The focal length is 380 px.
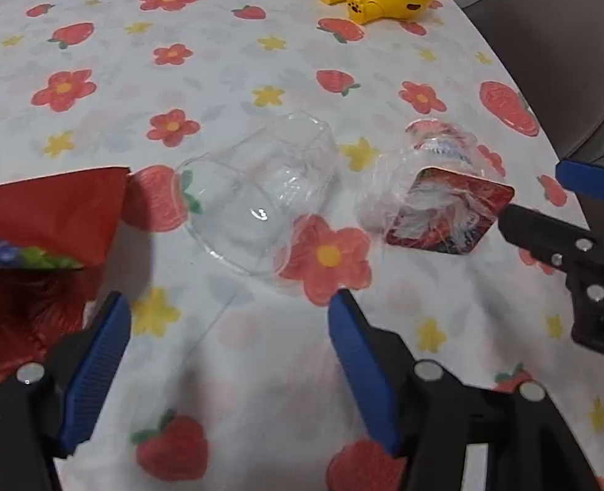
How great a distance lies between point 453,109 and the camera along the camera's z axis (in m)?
0.301

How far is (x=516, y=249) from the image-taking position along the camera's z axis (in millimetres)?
238

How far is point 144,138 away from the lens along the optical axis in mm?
228

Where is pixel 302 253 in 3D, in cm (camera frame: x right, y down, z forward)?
(0.1, 0.4, 20.9)

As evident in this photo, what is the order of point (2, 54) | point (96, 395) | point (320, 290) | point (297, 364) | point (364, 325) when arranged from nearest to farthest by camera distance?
point (96, 395) → point (364, 325) → point (297, 364) → point (320, 290) → point (2, 54)

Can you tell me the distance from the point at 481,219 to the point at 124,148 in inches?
8.84

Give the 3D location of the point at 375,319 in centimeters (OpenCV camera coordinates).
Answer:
(4.0, 3.9, 19.7)

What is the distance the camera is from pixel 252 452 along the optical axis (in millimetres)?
155

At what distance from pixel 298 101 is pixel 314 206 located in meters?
0.096

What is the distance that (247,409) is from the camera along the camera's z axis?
0.164m

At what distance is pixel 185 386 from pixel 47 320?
7.5 cm

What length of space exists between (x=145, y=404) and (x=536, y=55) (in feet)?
2.815

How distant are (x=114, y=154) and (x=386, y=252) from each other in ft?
0.592

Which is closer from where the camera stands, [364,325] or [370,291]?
[364,325]

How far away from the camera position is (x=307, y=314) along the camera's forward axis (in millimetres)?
192

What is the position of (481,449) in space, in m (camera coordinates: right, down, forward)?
(0.103, 0.112, 0.170)

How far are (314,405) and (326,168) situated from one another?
144mm

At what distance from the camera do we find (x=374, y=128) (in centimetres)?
26.9

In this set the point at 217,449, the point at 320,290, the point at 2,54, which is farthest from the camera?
the point at 2,54

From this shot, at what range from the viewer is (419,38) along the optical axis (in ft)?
1.181

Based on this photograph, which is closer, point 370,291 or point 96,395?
point 96,395

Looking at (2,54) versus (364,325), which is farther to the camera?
(2,54)

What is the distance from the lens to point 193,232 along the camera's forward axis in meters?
0.202
